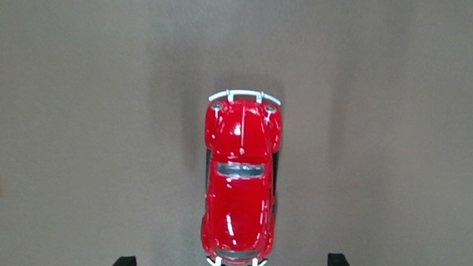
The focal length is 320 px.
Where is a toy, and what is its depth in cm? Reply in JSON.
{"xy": [243, 119], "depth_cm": 18.1}
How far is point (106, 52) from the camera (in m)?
0.196
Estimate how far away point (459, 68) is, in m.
0.205
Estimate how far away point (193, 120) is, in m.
0.205
